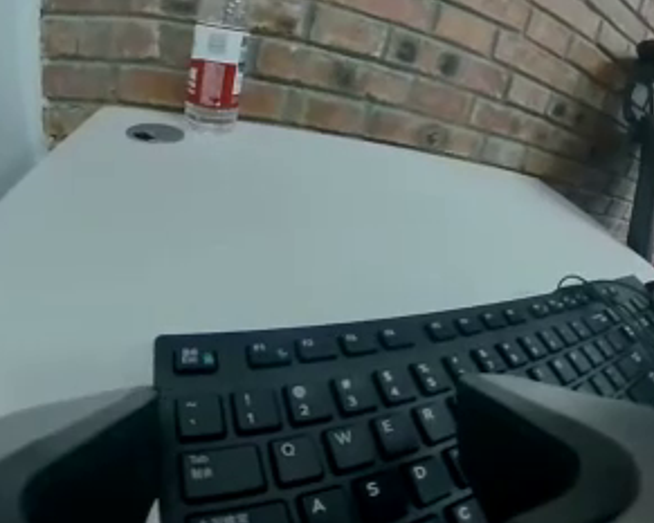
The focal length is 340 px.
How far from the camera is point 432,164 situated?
49.8cm

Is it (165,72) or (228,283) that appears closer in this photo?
(228,283)

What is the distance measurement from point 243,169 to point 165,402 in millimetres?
257

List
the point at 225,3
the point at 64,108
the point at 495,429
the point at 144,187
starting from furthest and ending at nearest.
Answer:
the point at 64,108
the point at 225,3
the point at 144,187
the point at 495,429

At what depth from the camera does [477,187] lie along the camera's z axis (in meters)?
0.469

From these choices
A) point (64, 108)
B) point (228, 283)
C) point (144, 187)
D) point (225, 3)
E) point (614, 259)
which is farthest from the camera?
point (614, 259)

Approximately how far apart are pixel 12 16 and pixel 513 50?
0.714 metres

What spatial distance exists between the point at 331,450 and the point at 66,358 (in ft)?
0.396

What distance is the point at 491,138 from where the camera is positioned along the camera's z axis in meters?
0.562

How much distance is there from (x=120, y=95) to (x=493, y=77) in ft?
1.881

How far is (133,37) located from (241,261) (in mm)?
355

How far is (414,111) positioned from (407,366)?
46.0 cm

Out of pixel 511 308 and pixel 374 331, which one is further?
pixel 511 308

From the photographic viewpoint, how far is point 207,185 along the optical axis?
27.8 cm

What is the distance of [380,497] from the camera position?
4.02 inches

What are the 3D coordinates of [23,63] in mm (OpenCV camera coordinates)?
(-375, -238, 286)

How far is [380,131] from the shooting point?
50.5cm

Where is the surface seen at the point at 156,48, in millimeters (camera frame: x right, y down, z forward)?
(-215, -268, 349)

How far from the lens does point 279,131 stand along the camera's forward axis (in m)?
0.438

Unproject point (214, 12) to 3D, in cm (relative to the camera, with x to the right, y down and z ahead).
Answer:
(-11.3, -25.5, 28.3)

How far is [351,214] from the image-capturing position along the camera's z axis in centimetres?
30.2

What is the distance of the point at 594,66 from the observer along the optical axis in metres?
0.516

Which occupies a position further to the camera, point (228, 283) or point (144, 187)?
point (144, 187)
